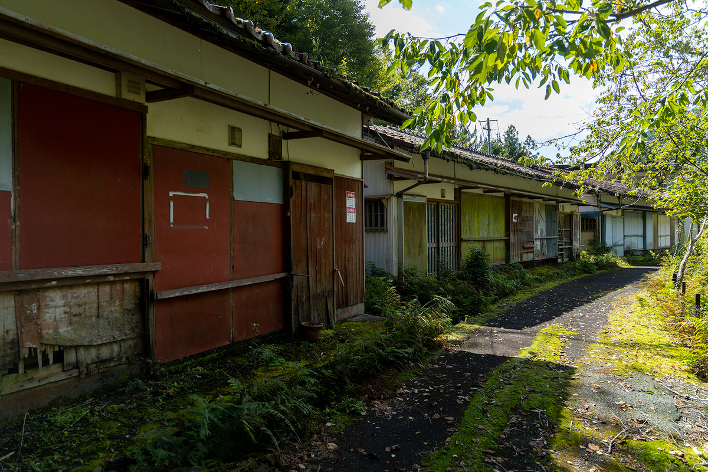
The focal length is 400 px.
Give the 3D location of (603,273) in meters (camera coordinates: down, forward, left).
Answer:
(1.56, 16.58, -10.39)

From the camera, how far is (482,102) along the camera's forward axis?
13.5 feet

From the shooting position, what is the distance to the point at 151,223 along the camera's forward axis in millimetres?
4223

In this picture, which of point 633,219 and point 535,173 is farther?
point 633,219

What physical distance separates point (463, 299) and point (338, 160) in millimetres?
4735

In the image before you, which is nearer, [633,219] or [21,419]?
[21,419]

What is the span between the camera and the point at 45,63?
342 cm

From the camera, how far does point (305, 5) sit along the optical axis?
1767 centimetres

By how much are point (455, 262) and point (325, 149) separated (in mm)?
6567

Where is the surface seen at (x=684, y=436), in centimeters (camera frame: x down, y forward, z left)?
(190, 376, -312)

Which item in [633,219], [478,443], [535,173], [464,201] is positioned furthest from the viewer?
[633,219]

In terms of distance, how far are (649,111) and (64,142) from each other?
23.8ft

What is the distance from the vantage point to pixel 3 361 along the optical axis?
10.4 ft

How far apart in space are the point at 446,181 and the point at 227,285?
6.92 metres

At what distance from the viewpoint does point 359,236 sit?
25.7 feet

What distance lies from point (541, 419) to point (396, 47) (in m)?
4.07

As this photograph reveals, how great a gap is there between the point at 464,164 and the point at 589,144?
124 inches

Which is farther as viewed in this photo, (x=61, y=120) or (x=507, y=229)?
(x=507, y=229)

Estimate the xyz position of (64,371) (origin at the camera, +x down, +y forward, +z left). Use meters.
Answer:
(1.22, 3.56, 2.60)

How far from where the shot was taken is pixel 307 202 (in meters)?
6.43

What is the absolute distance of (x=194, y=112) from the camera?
4750mm

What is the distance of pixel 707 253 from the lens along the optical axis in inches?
414

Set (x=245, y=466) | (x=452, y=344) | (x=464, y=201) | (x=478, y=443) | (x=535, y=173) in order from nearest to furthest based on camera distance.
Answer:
(x=245, y=466) → (x=478, y=443) → (x=452, y=344) → (x=464, y=201) → (x=535, y=173)
